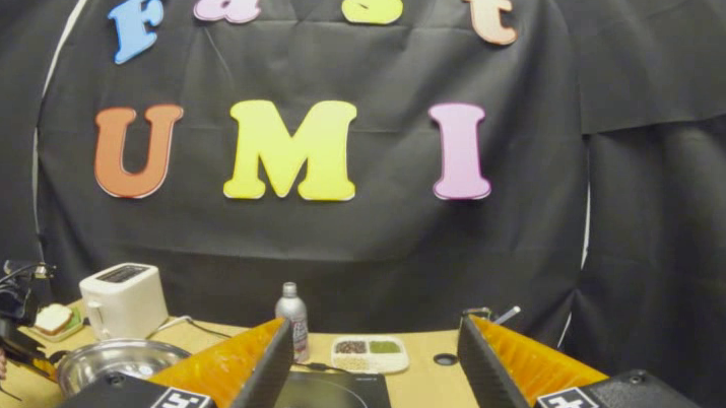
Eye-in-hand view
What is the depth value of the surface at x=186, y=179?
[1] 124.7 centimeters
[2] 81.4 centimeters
[2]
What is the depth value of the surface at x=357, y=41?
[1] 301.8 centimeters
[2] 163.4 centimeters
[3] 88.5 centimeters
[3]
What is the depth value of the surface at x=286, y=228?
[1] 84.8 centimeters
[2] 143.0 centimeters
[1]
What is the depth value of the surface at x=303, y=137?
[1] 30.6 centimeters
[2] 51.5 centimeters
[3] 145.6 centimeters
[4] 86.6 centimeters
[4]
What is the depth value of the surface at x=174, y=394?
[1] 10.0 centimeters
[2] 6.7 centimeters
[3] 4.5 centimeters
[2]
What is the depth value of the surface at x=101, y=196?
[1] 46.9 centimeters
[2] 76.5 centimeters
[2]
